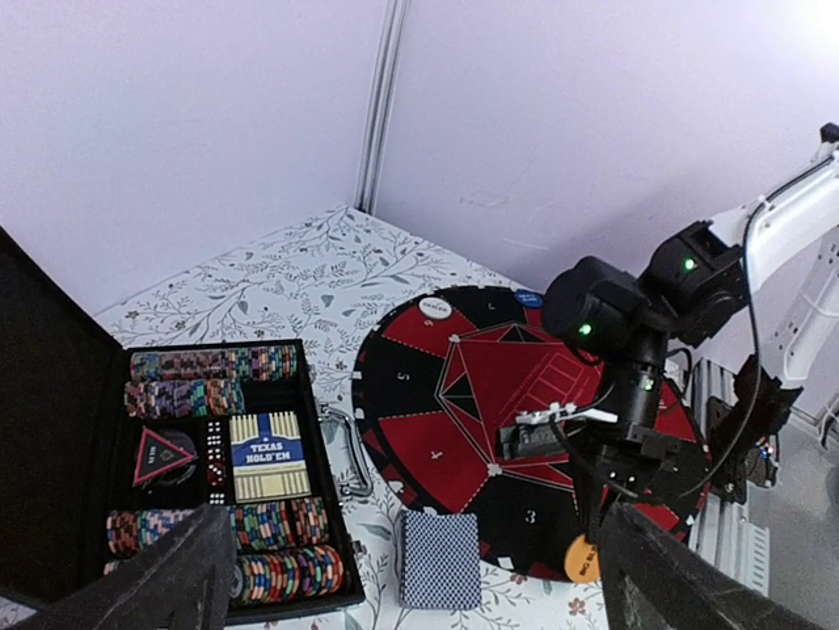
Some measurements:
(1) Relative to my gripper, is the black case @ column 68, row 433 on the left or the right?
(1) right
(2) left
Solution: 2
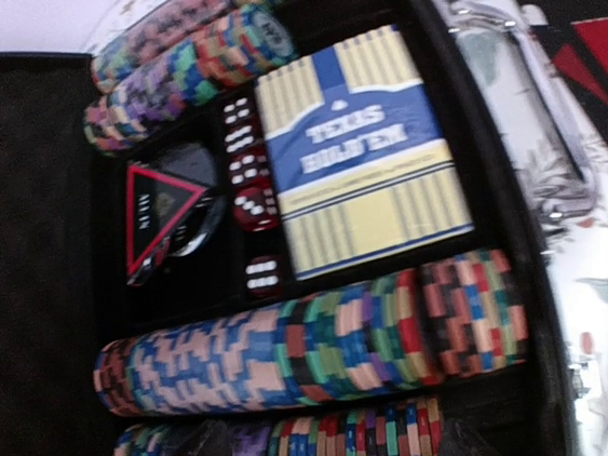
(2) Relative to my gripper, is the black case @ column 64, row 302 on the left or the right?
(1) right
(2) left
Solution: 2
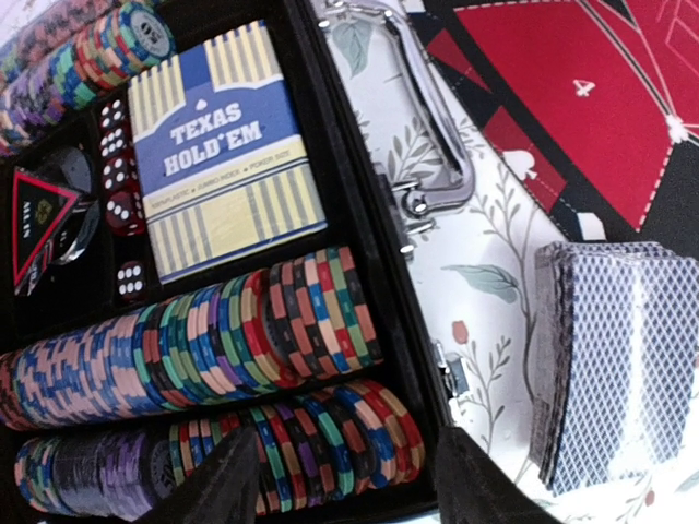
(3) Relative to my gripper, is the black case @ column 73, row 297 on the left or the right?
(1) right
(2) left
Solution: 2
